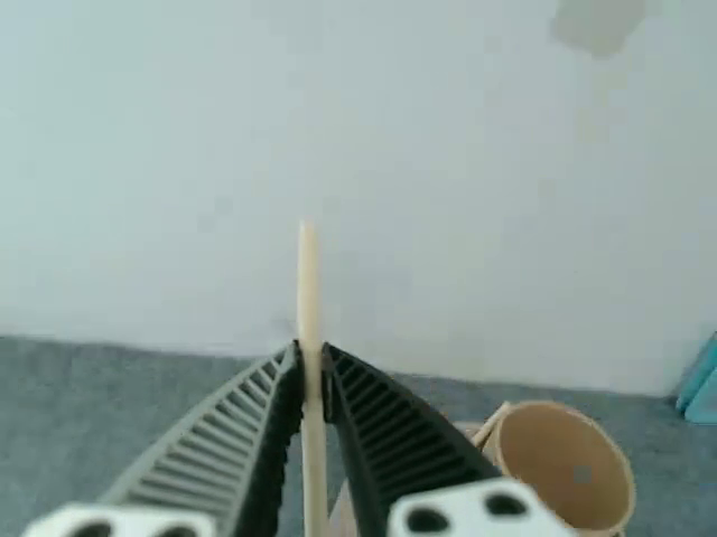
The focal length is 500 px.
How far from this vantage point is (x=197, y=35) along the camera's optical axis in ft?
1.072

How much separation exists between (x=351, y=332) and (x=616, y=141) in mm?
291

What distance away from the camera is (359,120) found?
372 millimetres

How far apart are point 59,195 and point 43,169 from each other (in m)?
0.023

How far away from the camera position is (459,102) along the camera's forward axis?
0.371 meters

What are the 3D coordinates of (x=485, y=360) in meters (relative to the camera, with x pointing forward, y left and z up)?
(0.559, -0.142, -0.100)

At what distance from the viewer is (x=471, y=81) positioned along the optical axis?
0.362 metres

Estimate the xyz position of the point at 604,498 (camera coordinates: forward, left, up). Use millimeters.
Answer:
(290, -141, -130)

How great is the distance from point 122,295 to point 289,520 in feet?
0.795

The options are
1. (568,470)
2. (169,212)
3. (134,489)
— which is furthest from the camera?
(169,212)

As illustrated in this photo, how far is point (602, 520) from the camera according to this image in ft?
0.917

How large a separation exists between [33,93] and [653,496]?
636 millimetres

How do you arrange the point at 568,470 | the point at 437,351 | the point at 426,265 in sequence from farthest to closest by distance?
the point at 437,351 > the point at 426,265 > the point at 568,470

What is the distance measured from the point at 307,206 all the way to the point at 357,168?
5.3cm

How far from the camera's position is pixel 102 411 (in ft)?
1.394

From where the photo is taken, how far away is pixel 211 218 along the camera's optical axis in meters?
0.415

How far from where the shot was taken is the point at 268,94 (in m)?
0.355

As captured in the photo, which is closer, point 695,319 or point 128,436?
point 128,436

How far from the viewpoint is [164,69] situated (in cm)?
33.9

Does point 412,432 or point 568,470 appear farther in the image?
point 568,470

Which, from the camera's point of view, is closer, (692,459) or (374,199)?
(374,199)

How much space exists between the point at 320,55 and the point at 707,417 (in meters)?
0.597

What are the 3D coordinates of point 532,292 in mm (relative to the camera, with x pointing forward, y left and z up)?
(499, -173, -22)
